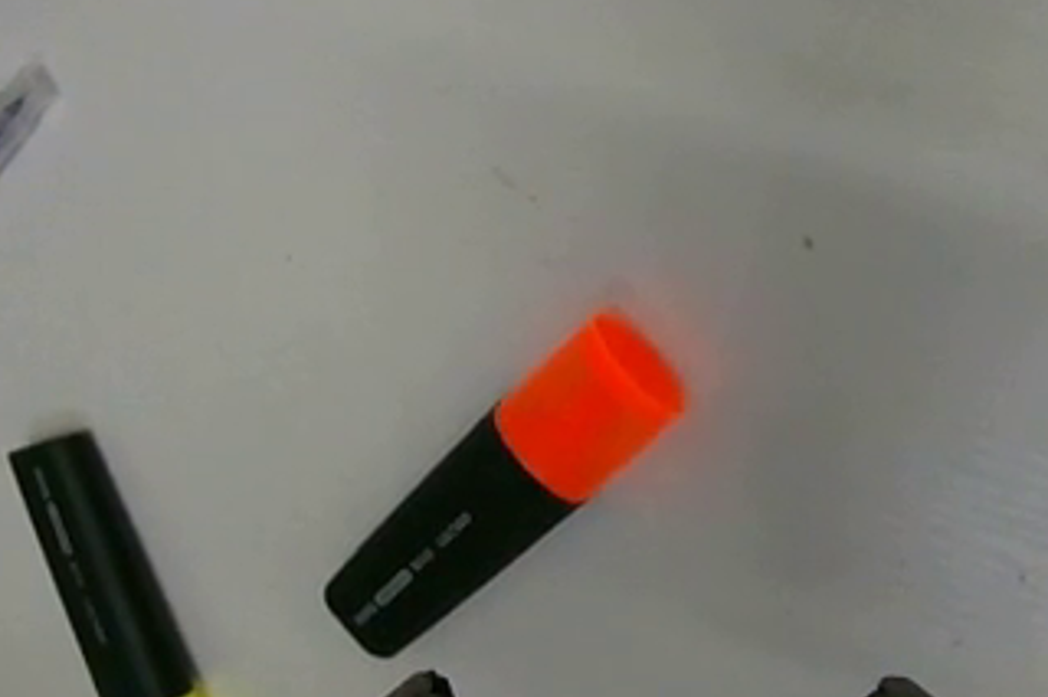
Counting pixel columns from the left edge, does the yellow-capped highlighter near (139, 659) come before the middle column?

yes

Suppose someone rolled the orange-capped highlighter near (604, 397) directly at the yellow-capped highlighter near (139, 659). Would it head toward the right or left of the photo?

left

